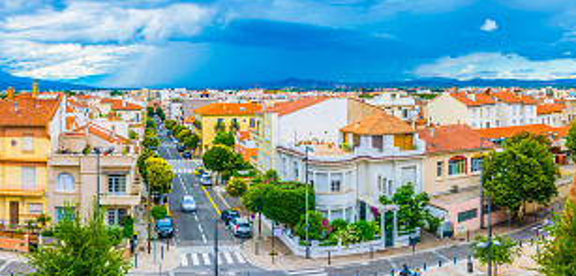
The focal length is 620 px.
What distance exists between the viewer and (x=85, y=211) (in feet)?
147

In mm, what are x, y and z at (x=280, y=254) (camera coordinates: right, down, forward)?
(-592, 7963, 42650)

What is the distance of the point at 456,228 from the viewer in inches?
1919

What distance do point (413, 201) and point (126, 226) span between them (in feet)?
66.1

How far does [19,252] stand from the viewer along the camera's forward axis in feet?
133

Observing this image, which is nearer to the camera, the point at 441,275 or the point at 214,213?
the point at 441,275

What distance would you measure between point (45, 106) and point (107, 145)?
667 centimetres

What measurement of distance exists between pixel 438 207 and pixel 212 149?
32402mm

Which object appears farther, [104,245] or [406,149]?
[406,149]

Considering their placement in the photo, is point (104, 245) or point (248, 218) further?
point (248, 218)

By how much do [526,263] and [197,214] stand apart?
27.3 metres

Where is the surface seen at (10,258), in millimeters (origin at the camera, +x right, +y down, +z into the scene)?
(-18424, 7979, 39153)

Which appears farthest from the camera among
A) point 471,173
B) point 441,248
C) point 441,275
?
point 471,173

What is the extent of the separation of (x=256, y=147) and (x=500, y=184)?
27.8 metres

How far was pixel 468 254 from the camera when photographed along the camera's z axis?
4337cm

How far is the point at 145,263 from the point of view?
3947 centimetres

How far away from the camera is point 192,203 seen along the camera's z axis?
58416 millimetres

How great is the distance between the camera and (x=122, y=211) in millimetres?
46455

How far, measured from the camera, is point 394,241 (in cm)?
4479

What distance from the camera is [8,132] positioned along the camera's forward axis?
4402 cm

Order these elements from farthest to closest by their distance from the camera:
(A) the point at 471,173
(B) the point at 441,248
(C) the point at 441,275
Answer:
(A) the point at 471,173
(B) the point at 441,248
(C) the point at 441,275

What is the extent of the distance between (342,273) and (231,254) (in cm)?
822

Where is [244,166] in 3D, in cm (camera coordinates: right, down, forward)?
(-501, 322, 7066)
